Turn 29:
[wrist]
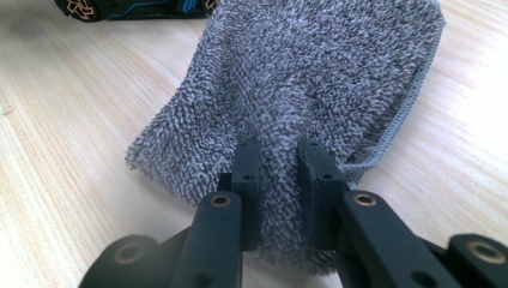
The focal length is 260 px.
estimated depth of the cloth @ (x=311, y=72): 10.7 cm
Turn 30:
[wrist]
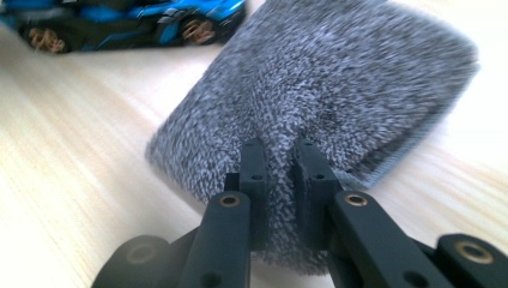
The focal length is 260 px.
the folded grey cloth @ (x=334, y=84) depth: 10.3 cm
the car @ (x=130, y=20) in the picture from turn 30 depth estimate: 15.1 cm
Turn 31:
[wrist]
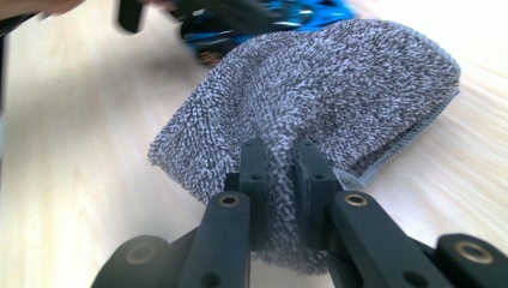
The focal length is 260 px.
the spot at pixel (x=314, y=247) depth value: 7.6 cm
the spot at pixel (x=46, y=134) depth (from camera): 25.4 cm
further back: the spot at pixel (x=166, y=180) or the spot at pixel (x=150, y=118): the spot at pixel (x=150, y=118)
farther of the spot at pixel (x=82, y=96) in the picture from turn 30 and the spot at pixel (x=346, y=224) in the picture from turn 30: the spot at pixel (x=82, y=96) in the picture from turn 30
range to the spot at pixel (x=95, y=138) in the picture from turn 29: 13.2 cm
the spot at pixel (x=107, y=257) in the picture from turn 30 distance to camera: 11.4 cm
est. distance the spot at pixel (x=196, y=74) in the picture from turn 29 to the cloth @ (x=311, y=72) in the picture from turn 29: 4.8 cm
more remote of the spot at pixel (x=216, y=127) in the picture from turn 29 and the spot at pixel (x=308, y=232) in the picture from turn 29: the spot at pixel (x=216, y=127) in the picture from turn 29
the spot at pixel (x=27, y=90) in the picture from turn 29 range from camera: 14.8 cm
